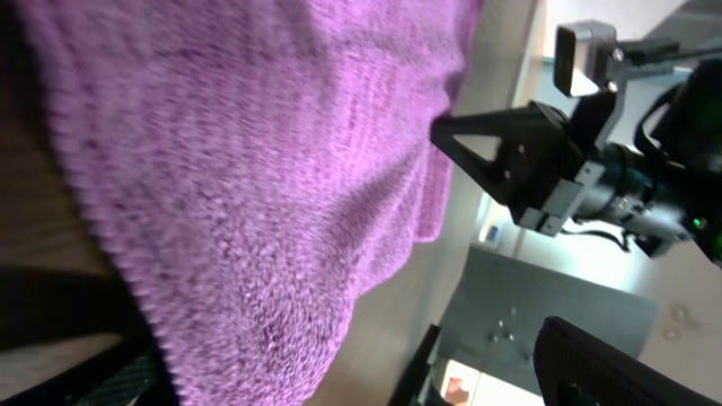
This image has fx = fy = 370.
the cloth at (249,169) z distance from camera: 4.5 inches
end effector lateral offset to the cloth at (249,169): Left by 1.4 inches
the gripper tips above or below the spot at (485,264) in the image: Below
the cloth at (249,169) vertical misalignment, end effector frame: Up by 1.2 inches
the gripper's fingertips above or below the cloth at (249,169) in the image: Below
